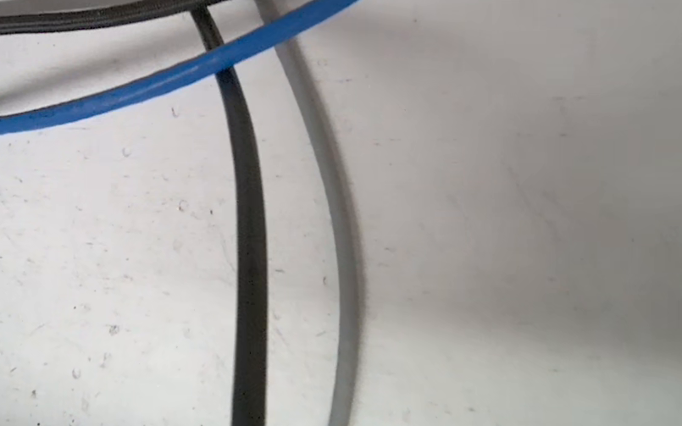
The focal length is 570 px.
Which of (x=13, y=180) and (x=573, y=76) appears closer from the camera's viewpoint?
(x=573, y=76)

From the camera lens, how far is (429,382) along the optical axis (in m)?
0.187

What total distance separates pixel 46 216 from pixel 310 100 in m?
0.113

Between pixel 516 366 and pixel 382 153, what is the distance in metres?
0.072

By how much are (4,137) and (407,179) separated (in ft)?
0.536

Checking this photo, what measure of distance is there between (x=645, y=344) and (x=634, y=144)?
0.176 feet

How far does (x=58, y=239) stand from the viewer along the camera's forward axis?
8.25 inches

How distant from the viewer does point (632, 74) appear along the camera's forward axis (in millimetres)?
186

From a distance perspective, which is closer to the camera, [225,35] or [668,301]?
[668,301]

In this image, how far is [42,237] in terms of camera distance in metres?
0.211

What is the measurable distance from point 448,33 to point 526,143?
0.042 metres

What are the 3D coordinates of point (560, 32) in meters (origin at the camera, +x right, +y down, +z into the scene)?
(0.066, -0.054, 0.190)

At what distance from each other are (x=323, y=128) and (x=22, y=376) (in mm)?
145

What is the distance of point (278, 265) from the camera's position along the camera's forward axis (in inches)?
7.73

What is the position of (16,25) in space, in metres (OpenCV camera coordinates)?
(-0.133, -0.072, 0.211)

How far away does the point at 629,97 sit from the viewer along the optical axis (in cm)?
18.6

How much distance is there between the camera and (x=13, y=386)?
20.7 centimetres

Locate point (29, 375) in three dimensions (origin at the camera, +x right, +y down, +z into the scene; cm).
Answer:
(-12.1, 5.9, 20.7)

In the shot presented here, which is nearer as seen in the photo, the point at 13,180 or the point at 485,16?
the point at 485,16

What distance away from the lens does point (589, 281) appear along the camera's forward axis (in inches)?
7.22

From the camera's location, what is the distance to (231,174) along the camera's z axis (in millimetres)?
202
